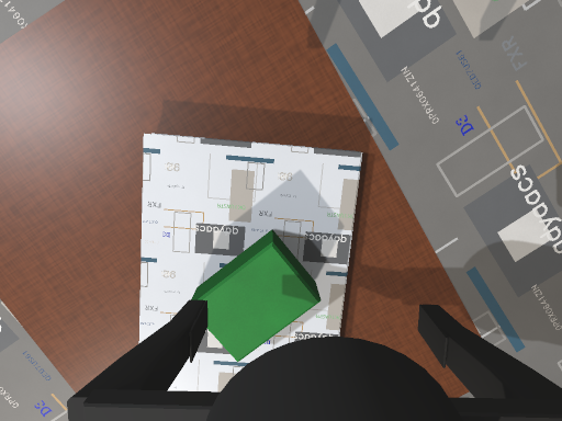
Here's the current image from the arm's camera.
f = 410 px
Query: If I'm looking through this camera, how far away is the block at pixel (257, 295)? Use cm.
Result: Roughly 21.2 cm
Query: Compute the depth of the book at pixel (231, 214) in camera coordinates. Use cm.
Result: Roughly 23.4 cm
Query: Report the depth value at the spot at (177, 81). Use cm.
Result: Roughly 23.4 cm
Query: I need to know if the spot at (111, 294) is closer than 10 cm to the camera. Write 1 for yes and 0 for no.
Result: 0
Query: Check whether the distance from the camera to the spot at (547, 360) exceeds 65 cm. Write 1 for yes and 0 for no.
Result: 0
